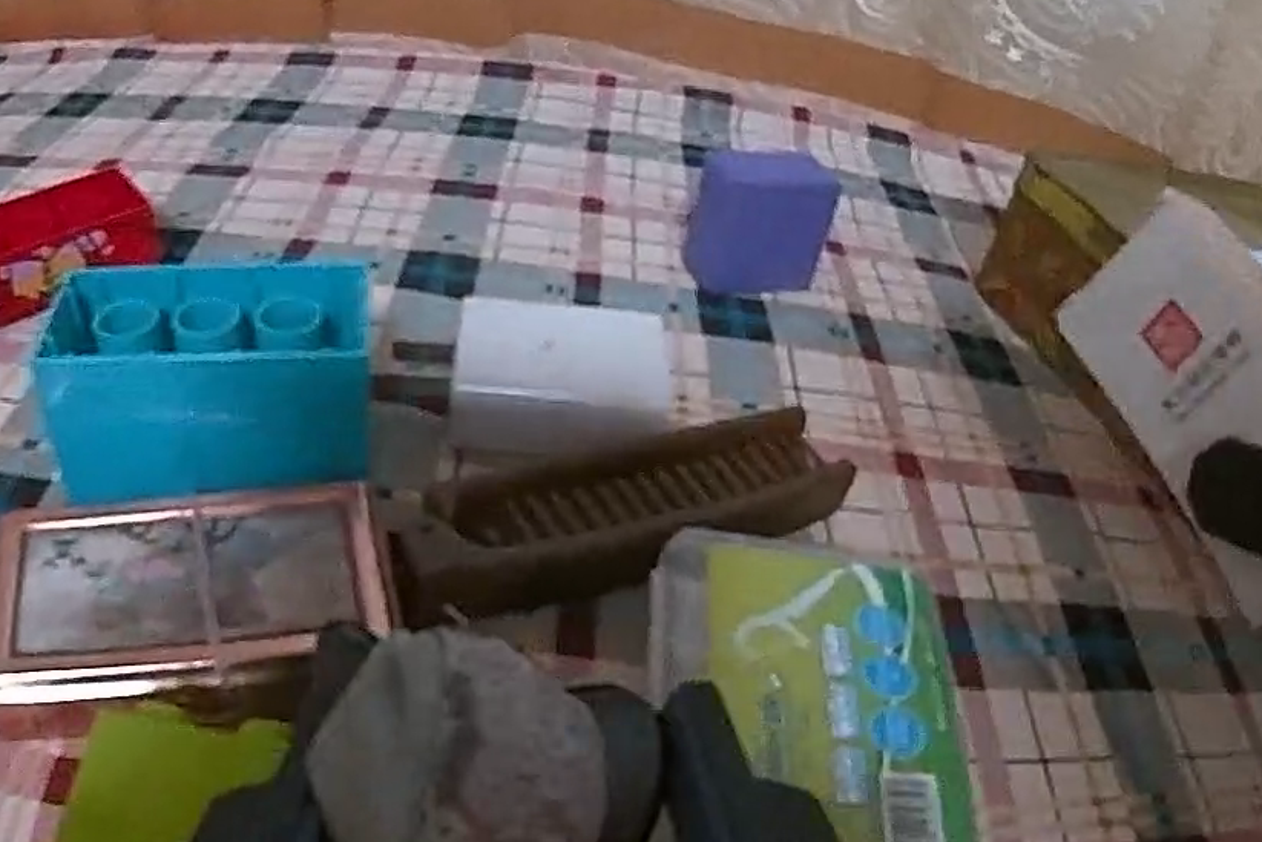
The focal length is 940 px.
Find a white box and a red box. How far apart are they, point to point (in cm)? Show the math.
White box: at (565, 370), depth ≈ 20.0 cm
Red box: at (36, 247), depth ≈ 21.5 cm
Offset across the image ≈ 13.9 cm
Depth offset = 21.5 - 20.0 = 1.5 cm
Total distance = √(offset across the image² + depth offset²) = √(13.9² + 1.5²) = 14.0 cm
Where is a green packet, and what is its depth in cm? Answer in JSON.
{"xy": [848, 684], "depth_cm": 14.1}
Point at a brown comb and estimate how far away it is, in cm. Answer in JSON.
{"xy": [634, 500], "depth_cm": 18.5}
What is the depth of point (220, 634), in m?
0.15
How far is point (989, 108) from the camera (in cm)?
39.2
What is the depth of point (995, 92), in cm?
38.7
